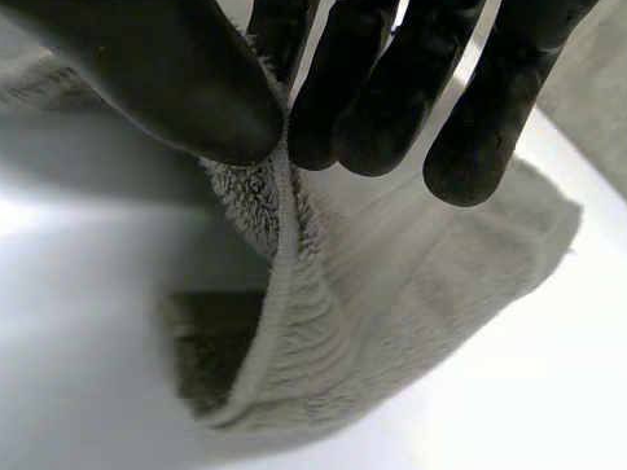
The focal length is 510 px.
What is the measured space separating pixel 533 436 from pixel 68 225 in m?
0.214

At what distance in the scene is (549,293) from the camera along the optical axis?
331mm

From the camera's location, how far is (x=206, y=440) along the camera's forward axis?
0.496 ft

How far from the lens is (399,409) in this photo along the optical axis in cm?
20.0

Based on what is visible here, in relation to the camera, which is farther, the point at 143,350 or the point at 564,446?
the point at 564,446

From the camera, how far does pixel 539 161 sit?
506mm

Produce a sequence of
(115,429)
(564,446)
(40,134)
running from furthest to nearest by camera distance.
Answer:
(564,446), (40,134), (115,429)

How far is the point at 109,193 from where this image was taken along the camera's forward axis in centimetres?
18.0

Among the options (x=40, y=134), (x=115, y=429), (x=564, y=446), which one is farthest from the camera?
(x=564, y=446)

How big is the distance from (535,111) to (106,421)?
0.629m

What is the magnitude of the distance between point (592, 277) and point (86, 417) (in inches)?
14.63

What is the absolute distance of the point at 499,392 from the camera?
240 millimetres

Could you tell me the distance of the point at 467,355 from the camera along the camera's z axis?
0.796 ft

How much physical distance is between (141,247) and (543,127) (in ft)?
1.832

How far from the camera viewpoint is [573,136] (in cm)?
62.8

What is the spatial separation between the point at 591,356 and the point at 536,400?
0.274ft

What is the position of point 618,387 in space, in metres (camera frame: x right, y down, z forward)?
(0.181, 0.090, 0.308)

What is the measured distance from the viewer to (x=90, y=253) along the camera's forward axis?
0.164m

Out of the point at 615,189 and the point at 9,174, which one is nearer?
the point at 9,174

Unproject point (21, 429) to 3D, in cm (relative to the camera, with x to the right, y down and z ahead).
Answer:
(-7.2, 4.8, 12.7)

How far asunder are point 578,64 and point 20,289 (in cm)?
65.6

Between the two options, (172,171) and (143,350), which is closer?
(143,350)

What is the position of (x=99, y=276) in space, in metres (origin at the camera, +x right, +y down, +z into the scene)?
(-0.068, 0.013, 0.161)
